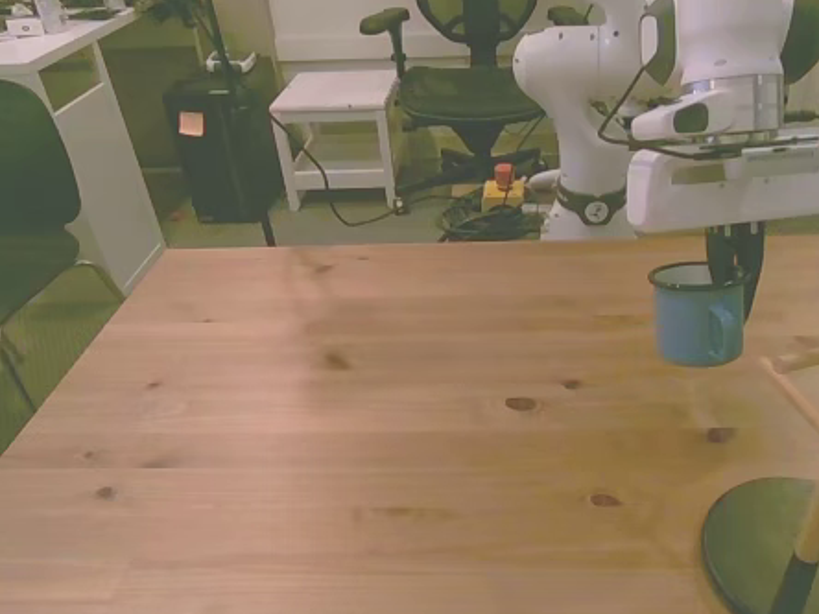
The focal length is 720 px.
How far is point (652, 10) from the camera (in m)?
0.677
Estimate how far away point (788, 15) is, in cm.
68.2
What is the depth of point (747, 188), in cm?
64.3
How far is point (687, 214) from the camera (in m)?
0.633
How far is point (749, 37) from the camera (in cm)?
59.9
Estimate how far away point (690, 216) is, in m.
0.634
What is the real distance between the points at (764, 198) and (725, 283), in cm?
8.3
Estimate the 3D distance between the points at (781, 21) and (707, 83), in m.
0.079
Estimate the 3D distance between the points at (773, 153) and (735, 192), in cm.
5.0
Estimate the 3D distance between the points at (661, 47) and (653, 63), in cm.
2.1
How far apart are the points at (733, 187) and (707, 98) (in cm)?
8.4
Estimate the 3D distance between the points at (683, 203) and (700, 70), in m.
0.114
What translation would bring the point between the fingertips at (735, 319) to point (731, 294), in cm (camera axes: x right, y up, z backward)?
-0.9, 2.4, 1.7
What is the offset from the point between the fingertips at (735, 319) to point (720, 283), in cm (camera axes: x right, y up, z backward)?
-1.7, 3.5, 1.0
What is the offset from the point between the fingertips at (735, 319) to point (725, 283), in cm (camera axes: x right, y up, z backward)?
-1.5, 3.4, 2.0
